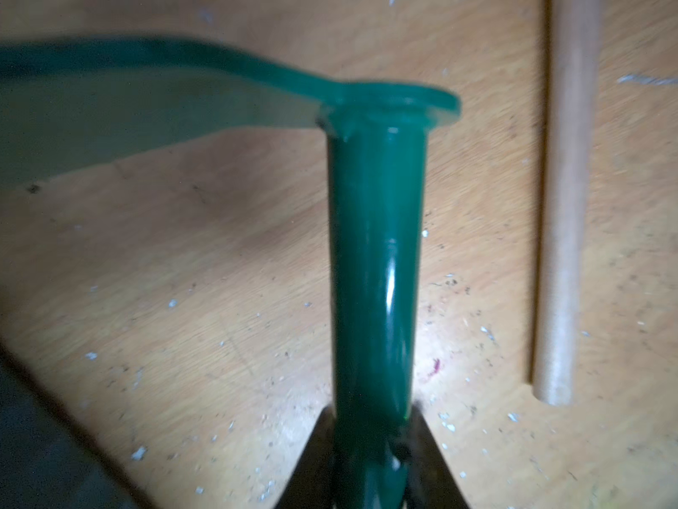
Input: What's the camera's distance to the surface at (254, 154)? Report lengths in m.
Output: roughly 0.147 meters
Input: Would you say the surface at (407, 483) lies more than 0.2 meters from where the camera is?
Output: nope
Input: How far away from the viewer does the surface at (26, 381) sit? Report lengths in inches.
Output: roughly 6.0 inches
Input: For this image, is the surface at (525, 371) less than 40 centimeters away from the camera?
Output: yep
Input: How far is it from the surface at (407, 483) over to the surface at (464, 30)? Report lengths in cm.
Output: roughly 19.0 centimeters
